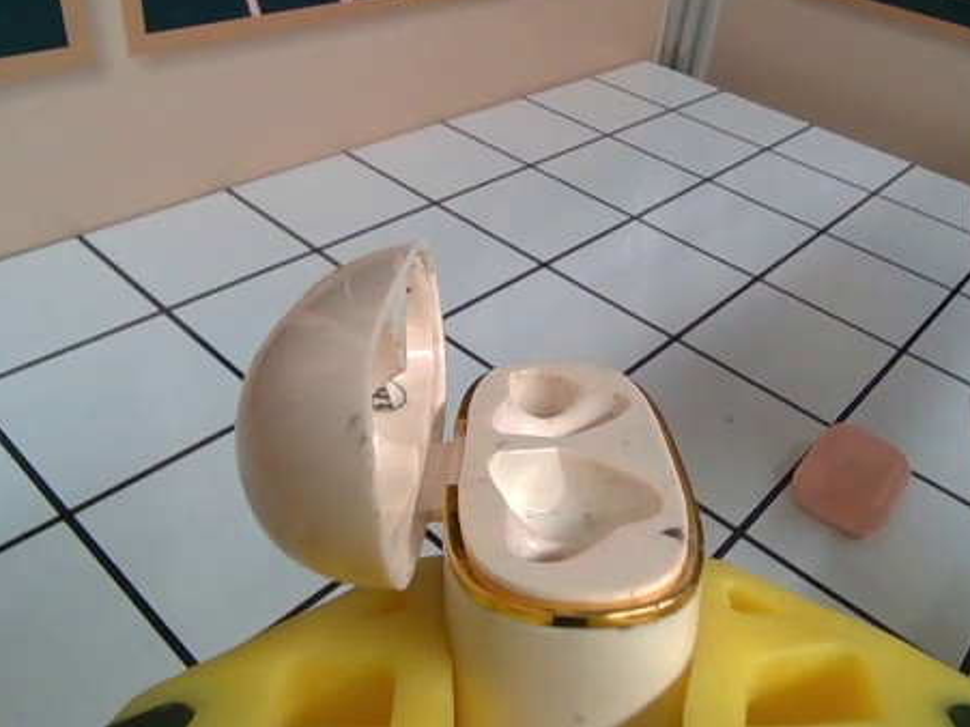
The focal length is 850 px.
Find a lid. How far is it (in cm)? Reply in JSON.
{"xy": [340, 416], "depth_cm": 6.9}
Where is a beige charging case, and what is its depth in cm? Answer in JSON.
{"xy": [564, 525], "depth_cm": 7.7}
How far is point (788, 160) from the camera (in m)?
0.726
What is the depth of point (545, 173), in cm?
65.0
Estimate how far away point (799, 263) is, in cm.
58.3
